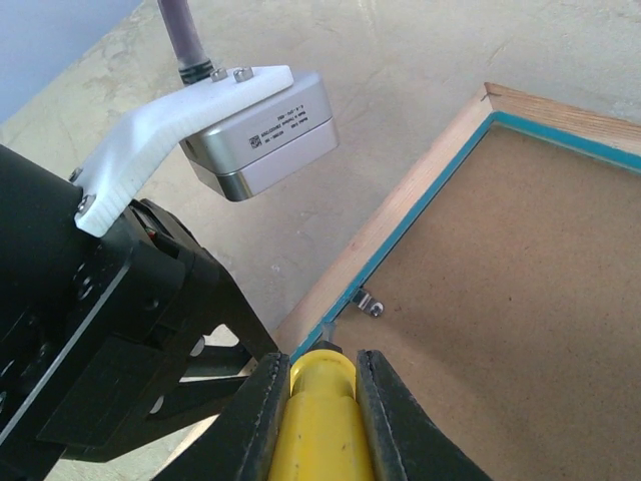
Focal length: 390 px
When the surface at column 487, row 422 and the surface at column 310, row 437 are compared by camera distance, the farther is the surface at column 487, row 422.
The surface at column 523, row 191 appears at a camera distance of 0.179m.
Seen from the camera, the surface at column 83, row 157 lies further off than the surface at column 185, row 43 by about 0.220m.
